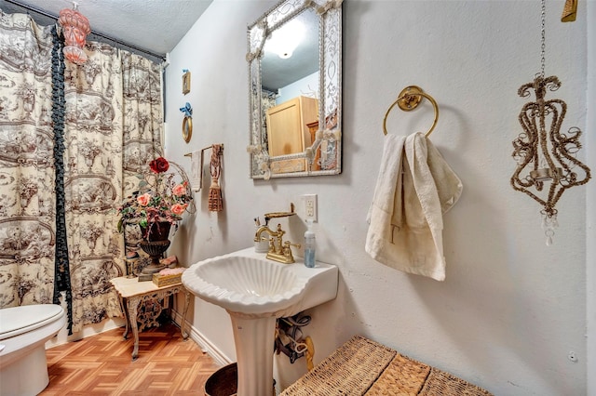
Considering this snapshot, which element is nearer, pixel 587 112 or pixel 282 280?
pixel 587 112

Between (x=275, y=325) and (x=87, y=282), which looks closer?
(x=275, y=325)

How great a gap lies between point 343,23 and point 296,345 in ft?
4.45

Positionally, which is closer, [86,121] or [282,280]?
[282,280]

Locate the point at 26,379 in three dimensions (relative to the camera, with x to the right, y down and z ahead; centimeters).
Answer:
(-153, 102, 146)

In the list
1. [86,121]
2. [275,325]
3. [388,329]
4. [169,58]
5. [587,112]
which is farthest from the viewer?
[169,58]

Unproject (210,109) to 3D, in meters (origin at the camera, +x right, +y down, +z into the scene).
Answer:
(-0.62, -0.63, 1.83)

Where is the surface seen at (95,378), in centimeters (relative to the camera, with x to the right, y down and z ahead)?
(-127, 113, 162)

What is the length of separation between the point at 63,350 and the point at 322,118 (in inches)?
97.0

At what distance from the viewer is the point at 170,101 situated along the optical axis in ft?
7.89

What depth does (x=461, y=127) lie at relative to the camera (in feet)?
2.46

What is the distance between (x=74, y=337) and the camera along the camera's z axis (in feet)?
6.61

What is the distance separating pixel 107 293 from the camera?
2.13 m

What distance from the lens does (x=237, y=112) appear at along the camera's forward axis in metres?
1.57

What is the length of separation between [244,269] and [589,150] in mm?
1206

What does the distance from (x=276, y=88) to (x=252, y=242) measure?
2.76 feet

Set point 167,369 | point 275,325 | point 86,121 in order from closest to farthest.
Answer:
point 275,325 < point 167,369 < point 86,121

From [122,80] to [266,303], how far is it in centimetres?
235

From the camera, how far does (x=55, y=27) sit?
6.23 ft

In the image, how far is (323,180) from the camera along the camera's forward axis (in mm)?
1108

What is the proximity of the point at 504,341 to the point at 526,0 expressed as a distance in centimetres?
88

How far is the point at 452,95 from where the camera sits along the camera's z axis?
0.77m

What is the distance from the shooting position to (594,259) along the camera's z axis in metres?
0.54
